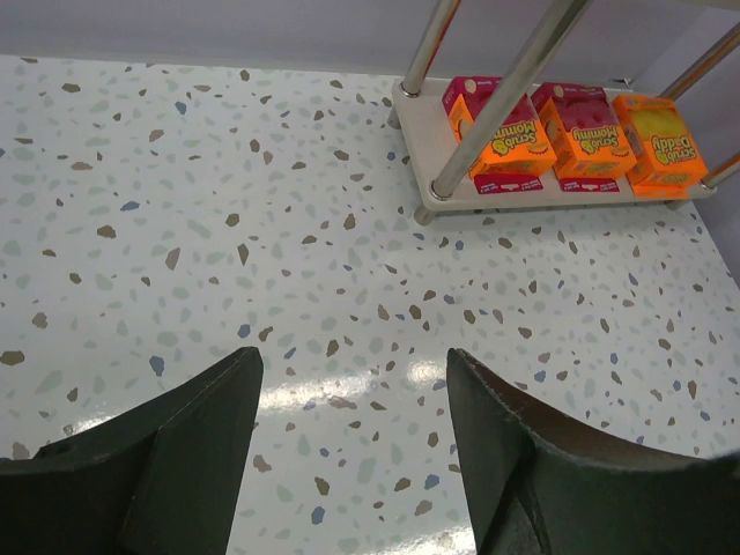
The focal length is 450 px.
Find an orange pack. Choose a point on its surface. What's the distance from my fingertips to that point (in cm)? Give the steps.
Where the fingertips would meet: at (352, 355), depth ≈ 14.8 cm
Orange pack: at (586, 138), depth ≈ 58.9 cm
Ahead = object depth - fingertip depth = 58.9 - 14.8 = 44.1 cm
Right of the fingertips ≈ 28.4 cm
Down from the fingertips ≈ -21.3 cm
Straight-line distance = √(ahead² + right² + down²) = √(44.1² + 28.4² + (-21.3)²) = 56.6 cm
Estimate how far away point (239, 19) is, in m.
0.574
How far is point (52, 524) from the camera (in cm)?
5.3
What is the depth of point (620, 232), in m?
0.691
